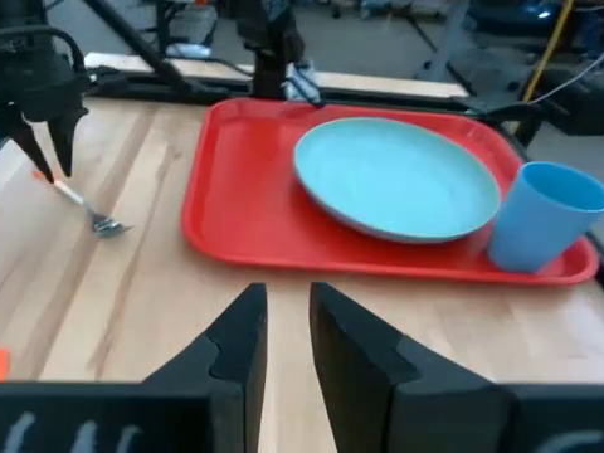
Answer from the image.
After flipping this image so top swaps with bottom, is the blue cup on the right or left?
Right.
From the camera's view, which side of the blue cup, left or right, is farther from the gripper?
Right.
